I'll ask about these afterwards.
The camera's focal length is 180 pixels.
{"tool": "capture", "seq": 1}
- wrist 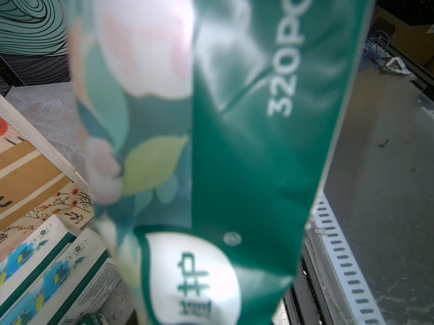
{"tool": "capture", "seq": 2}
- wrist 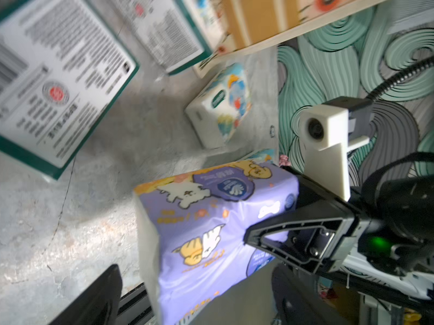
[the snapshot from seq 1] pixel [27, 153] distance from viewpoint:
215 millimeters
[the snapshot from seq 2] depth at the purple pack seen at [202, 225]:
117 millimeters
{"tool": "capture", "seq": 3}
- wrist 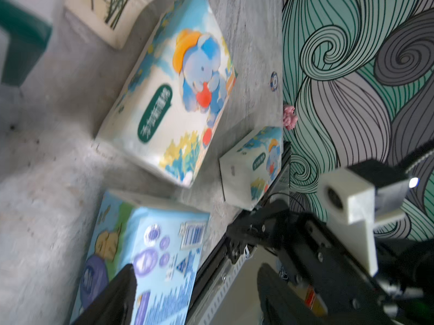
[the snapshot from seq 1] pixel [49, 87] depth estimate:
537 millimeters
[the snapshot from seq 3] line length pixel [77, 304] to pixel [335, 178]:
241 millimeters
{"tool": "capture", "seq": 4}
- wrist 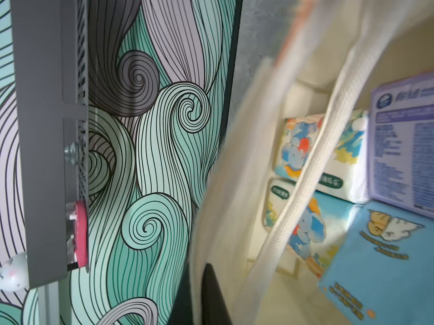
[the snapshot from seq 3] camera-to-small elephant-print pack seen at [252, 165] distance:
278 millimeters
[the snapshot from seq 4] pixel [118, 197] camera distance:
374 millimeters
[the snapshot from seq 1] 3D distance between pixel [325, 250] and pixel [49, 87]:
836 millimeters
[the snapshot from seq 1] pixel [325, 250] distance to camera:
320 millimeters
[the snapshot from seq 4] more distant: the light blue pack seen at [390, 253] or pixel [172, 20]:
pixel [172, 20]
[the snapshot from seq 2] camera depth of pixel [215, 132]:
318 millimeters
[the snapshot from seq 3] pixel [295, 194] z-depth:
734 millimeters
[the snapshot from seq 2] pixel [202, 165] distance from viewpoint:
362 millimeters
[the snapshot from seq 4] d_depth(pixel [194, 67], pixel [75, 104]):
262 millimeters
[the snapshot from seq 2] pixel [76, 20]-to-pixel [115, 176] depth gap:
83 millimeters
